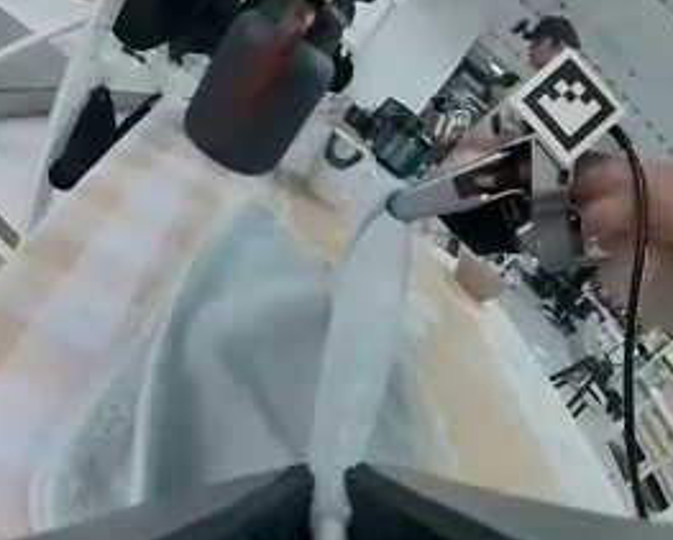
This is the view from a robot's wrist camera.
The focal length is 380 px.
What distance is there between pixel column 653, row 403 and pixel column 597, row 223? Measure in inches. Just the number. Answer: 99.6
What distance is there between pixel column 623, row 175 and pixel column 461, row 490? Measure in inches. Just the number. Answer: 11.3
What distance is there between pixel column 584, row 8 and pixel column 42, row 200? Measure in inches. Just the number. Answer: 176.2
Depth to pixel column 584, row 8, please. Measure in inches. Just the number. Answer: 117.3
